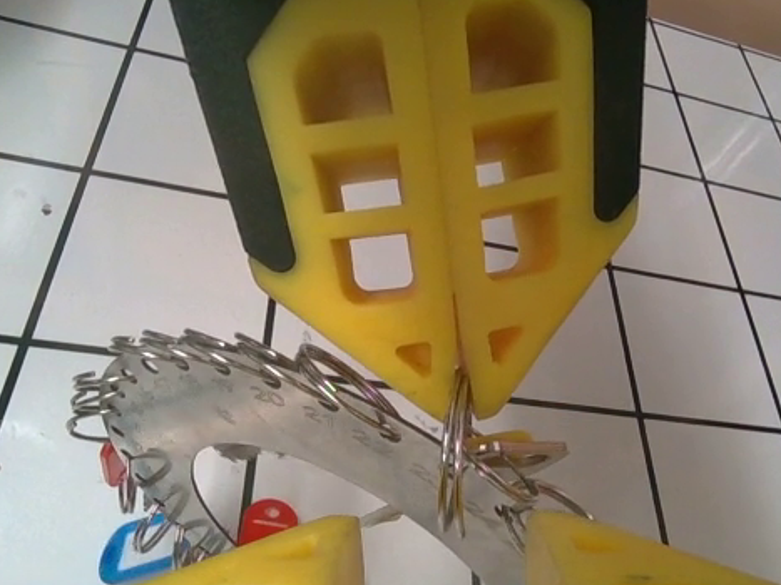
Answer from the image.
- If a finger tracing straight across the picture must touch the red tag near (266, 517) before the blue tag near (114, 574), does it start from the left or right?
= right
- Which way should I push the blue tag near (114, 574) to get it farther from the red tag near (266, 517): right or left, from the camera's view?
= left
